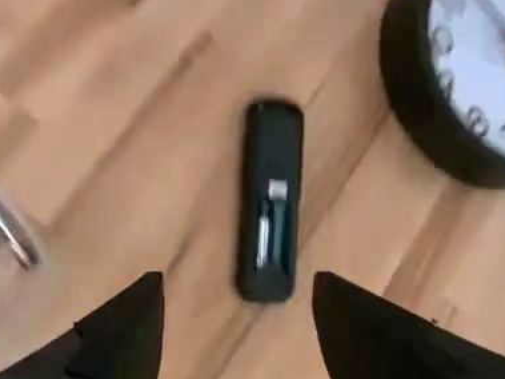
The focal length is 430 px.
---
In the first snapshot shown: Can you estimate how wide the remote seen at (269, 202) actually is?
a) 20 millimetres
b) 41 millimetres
b) 41 millimetres
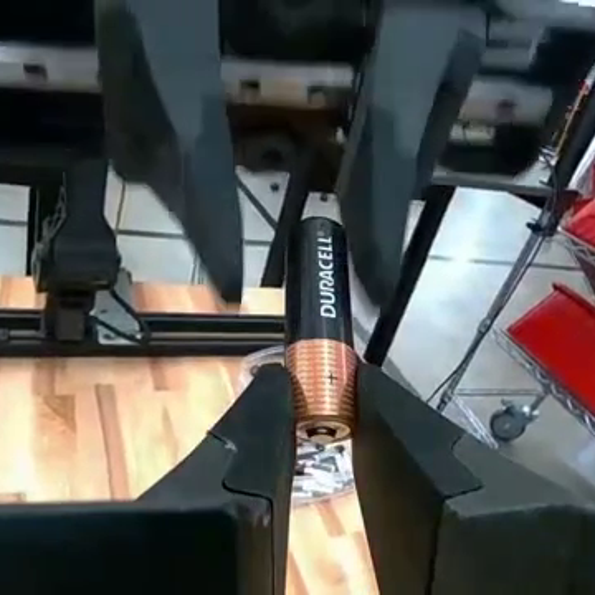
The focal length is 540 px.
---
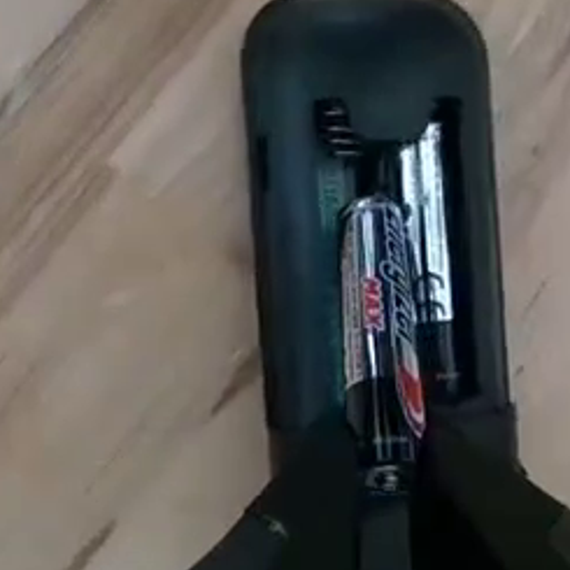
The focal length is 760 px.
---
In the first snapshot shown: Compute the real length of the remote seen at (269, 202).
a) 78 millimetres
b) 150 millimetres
b) 150 millimetres
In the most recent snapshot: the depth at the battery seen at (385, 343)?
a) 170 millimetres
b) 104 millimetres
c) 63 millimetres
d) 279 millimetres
b) 104 millimetres
